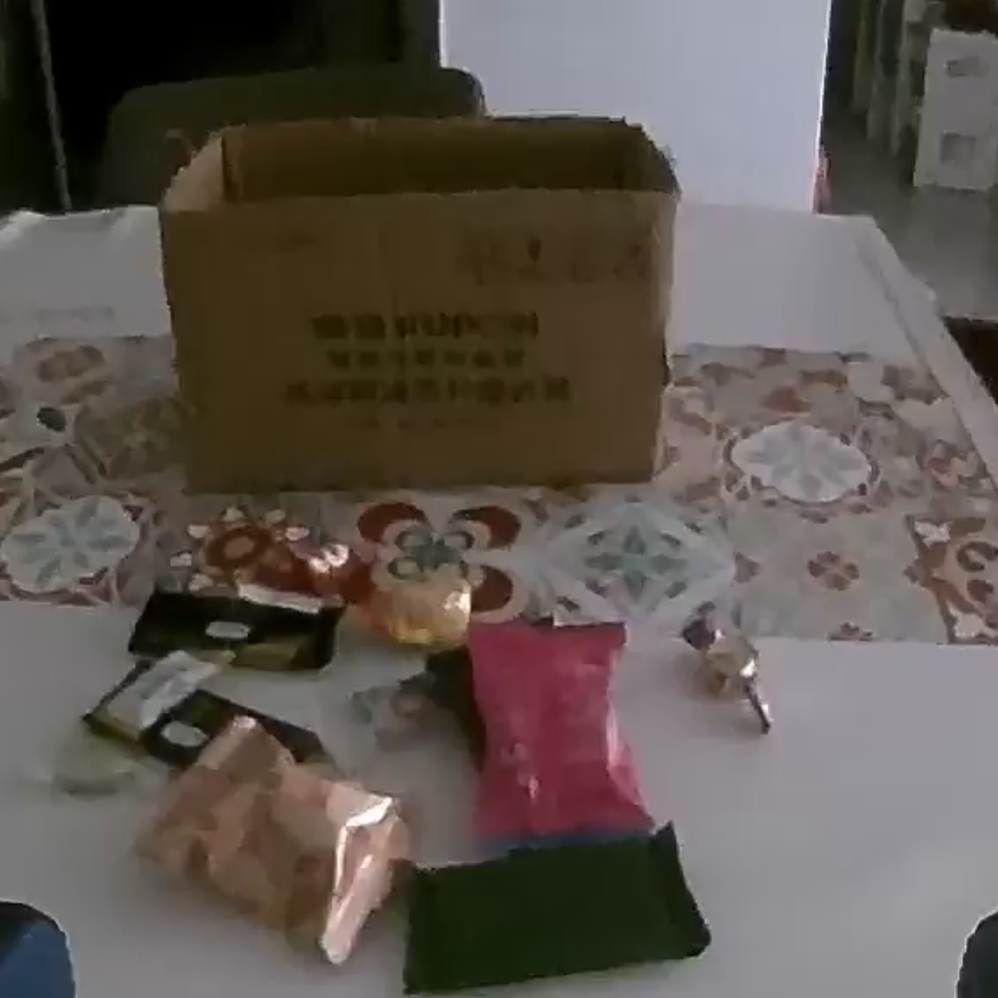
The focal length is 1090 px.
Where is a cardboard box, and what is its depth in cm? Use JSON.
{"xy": [408, 301], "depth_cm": 46.3}
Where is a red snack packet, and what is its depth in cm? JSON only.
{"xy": [554, 761], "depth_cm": 34.8}
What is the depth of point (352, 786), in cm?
33.7
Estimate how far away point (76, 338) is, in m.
0.69
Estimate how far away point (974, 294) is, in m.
2.71
